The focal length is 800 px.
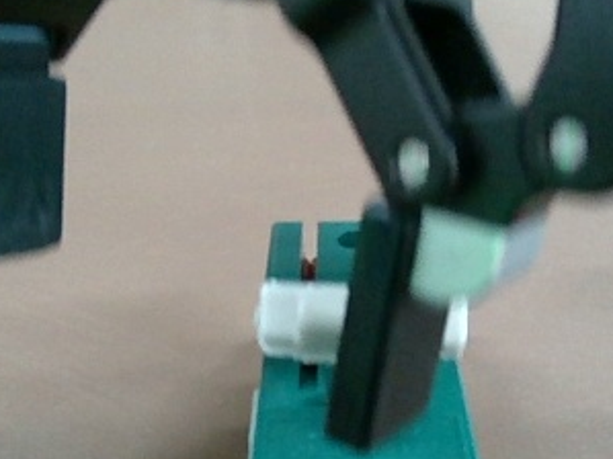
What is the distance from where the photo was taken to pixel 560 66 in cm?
9.9

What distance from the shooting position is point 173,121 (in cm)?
40.0

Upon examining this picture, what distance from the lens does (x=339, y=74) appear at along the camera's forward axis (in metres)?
0.115

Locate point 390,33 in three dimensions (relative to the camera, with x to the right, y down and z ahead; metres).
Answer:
(0.011, -0.026, 0.109)

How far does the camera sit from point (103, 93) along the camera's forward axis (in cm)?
44.1

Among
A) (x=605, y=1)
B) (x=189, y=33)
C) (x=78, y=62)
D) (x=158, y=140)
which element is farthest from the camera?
(x=189, y=33)

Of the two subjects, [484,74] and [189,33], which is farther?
[189,33]

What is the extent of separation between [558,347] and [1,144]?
15.6cm

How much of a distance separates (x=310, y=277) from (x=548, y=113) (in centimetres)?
8.5

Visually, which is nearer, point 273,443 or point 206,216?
point 273,443

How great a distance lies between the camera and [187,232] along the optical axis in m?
0.294

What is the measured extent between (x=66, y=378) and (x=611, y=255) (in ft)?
0.603

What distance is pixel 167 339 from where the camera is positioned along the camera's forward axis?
0.234 meters

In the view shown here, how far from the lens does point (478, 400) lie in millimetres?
206

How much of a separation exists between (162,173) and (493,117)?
0.827 feet

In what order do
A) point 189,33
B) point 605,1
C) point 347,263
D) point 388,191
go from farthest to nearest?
point 189,33 → point 347,263 → point 388,191 → point 605,1

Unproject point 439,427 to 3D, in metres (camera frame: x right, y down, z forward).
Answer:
(0.026, 0.038, 0.151)

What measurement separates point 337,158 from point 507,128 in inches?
9.83

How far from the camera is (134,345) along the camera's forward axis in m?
0.232

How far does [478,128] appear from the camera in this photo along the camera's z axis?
107 millimetres

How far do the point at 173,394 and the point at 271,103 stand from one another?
0.772ft

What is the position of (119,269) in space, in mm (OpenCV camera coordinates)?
(-63, 14, 272)

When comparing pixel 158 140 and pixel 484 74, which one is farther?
pixel 158 140
